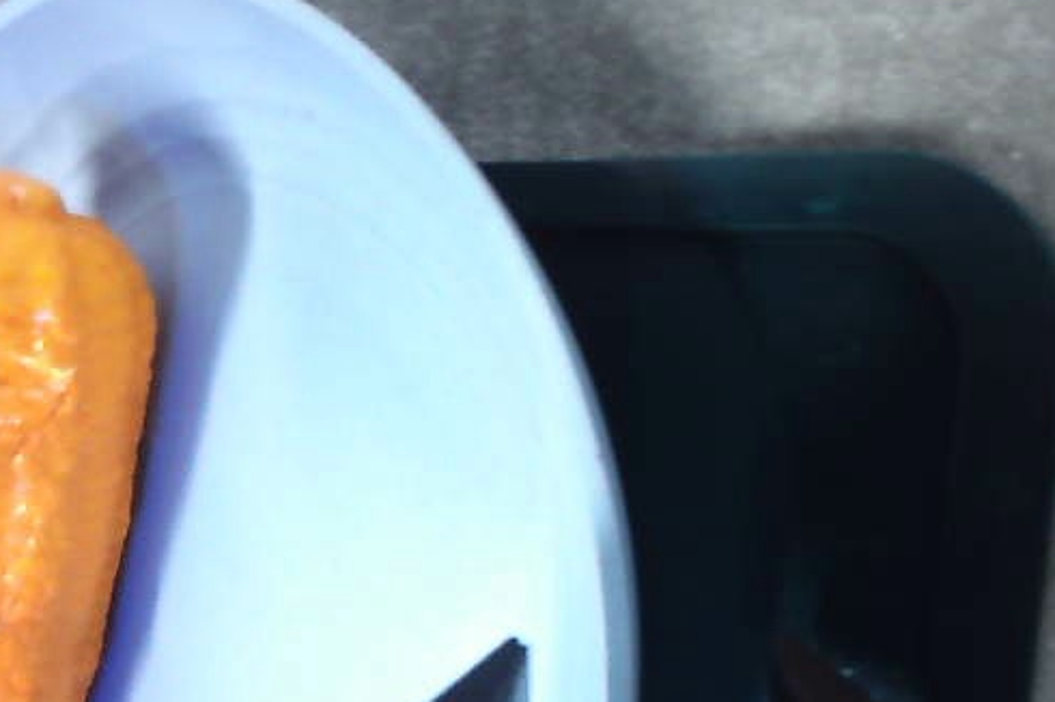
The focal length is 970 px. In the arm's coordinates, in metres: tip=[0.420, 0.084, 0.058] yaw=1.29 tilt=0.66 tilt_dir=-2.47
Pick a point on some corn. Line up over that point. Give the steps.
Corn: pixel (26, 504)
Going straight down, the gripper lands at: (653, 667)
Gap right in the image ~ -0.112 m
Gap up in the image ~ 0.017 m
Image right, in the arm's axes = (cos(yaw), sin(yaw)) = (cos(1.29), sin(1.29)) = (0.277, 0.961)
Image up, in the arm's axes = (-sin(yaw), cos(yaw)) = (-0.961, 0.277)
Move = gap right * image right + gap up * image up = -0.112 * (0.277, 0.961) + 0.017 * (-0.961, 0.277) = (-0.047, -0.103) m
Target = tip + move = (0.420, 0.084) + (-0.047, -0.103) = (0.373, -0.019) m
Distance to move = sqrt((-0.047)**2 + (-0.103)**2) = 0.113 m
Lined up already (within 0.02 m)? 0.113 >= 0.02, so no
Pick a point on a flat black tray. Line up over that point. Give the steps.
Flat black tray: pixel (888, 461)
Going straight down, the gripper lands at: (653, 667)
Gap right in the image ~ 0.025 m
Gap up in the image ~ 0.027 m
Image right, in the arm's axes = (cos(yaw), sin(yaw)) = (cos(1.29), sin(1.29)) = (0.277, 0.961)
Image up, in the arm's axes = (-sin(yaw), cos(yaw)) = (-0.961, 0.277)
Move = gap right * image right + gap up * image up = 0.025 * (0.277, 0.961) + 0.027 * (-0.961, 0.277) = (-0.019, 0.032) m
Target = tip + move = (0.420, 0.084) + (-0.019, 0.032) = (0.401, 0.116) m
Distance to move = sqrt((-0.019)**2 + 0.032**2) = 0.037 m
Lined up already (within 0.02 m)? 0.037 >= 0.02, so no
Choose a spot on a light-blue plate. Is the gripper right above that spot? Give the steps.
Light-blue plate: pixel (373, 461)
Going straight down, the gripper lands at: (653, 667)
Gap right in the image ~ -0.061 m
Gap up in the image ~ 0.024 m
Image right, in the arm's axes = (cos(yaw), sin(yaw)) = (cos(1.29), sin(1.29)) = (0.277, 0.961)
Image up, in the arm's axes = (-sin(yaw), cos(yaw)) = (-0.961, 0.277)
Move = gap right * image right + gap up * image up = -0.061 * (0.277, 0.961) + 0.024 * (-0.961, 0.277) = (-0.040, -0.052) m
Target = tip + move = (0.420, 0.084) + (-0.040, -0.052) = (0.380, 0.032) m
Distance to move = sqrt((-0.040)**2 + (-0.052)**2) = 0.066 m
Lined up (within 0.02 m)? 0.066 >= 0.02, so no
